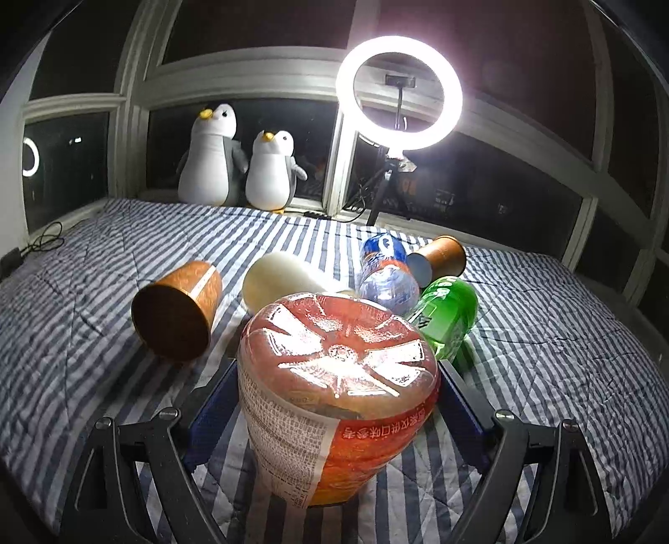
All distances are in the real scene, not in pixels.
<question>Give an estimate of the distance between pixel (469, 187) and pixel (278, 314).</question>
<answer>They're about 0.74 metres apart.</answer>
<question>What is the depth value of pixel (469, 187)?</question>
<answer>The depth is 0.64 metres.</answer>
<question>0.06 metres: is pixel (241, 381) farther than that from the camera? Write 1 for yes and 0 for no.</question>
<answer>1</answer>
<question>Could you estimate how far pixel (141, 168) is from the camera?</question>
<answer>Maybe 0.63 metres.</answer>
